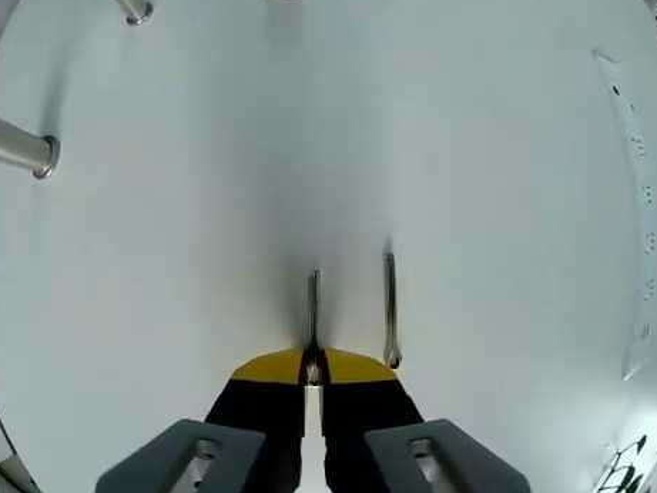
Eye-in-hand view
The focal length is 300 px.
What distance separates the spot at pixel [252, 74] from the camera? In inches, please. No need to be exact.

I'd say 5 inches.

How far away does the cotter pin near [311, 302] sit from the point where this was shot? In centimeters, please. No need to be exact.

I'd say 13 centimeters.

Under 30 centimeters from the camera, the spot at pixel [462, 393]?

Yep

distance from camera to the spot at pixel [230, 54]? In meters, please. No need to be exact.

Estimated at 0.12 meters.

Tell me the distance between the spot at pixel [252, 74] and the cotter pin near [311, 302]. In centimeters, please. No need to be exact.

Around 11 centimeters.

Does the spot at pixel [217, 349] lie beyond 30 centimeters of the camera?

Nope

